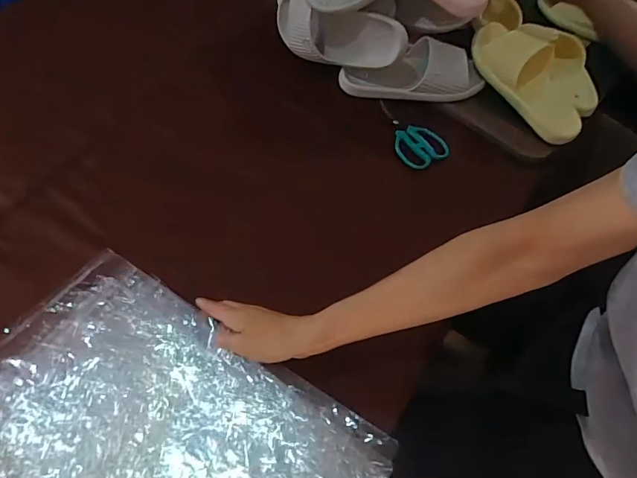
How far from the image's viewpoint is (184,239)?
583mm

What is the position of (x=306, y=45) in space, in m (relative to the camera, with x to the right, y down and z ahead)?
(-0.022, -0.348, 0.756)

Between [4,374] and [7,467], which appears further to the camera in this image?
[4,374]

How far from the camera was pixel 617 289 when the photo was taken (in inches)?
13.65

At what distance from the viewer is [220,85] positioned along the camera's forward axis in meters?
0.79

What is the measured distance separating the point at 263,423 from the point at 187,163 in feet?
1.34

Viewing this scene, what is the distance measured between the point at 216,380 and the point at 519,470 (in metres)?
0.36

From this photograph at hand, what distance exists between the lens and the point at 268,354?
427mm

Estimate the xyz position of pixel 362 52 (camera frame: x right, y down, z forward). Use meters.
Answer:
(0.077, -0.326, 0.733)

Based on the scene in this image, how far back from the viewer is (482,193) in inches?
28.19

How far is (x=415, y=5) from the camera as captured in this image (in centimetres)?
79.7

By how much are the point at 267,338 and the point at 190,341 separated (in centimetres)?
12.6

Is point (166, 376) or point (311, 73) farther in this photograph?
point (311, 73)

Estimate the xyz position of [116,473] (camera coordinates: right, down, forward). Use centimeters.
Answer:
(-20.8, 24.1, 43.1)

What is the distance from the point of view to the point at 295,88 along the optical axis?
769 mm

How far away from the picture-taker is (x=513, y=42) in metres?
0.76

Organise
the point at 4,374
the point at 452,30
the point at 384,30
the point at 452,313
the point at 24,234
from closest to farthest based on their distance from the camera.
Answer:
1. the point at 452,313
2. the point at 4,374
3. the point at 24,234
4. the point at 384,30
5. the point at 452,30

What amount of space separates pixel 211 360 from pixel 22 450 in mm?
197

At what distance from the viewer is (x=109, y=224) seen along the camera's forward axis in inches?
23.31

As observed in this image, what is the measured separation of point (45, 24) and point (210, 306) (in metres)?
0.69

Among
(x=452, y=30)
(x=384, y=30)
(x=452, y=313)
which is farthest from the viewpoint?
(x=452, y=30)

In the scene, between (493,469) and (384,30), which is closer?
(493,469)

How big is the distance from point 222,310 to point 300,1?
1.896 feet
